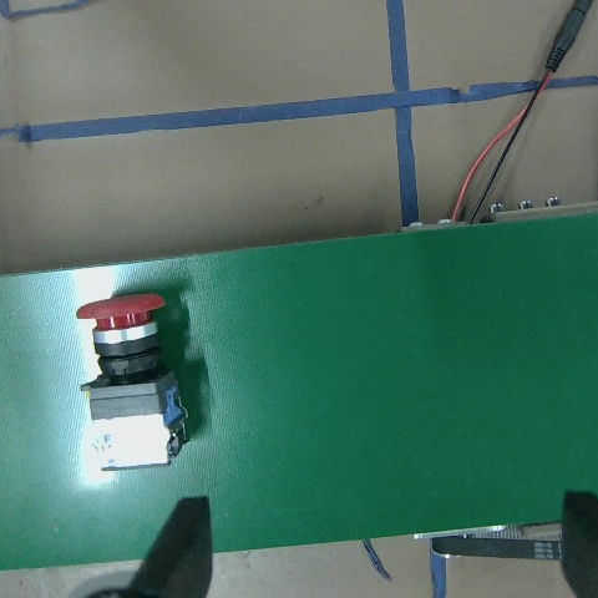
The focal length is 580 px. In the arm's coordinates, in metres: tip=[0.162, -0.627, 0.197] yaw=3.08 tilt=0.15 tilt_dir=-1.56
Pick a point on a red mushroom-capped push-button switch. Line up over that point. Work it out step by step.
Red mushroom-capped push-button switch: pixel (128, 310)
Going straight down, the gripper lands at: (370, 428)
Offset right in the image ≈ -0.113 m
Offset up in the image ≈ 0.060 m
Image right, in the arm's axes = (cos(yaw), sin(yaw)) = (cos(3.08), sin(3.08)) = (-0.998, 0.062)
Image up, in the arm's axes = (-sin(yaw), cos(yaw)) = (-0.062, -0.998)
Move = offset right × image right + offset up × image up = -0.113 × (-0.998, 0.062) + 0.060 × (-0.062, -0.998) = (0.109, -0.067) m
New position = tip + move = (0.162, -0.627) + (0.109, -0.067) = (0.271, -0.694) m
Distance to move = √(0.109² + (-0.067)²) = 0.128 m
Lined up before the move (within 0.02 m)? 0.128 ≥ 0.02, so no
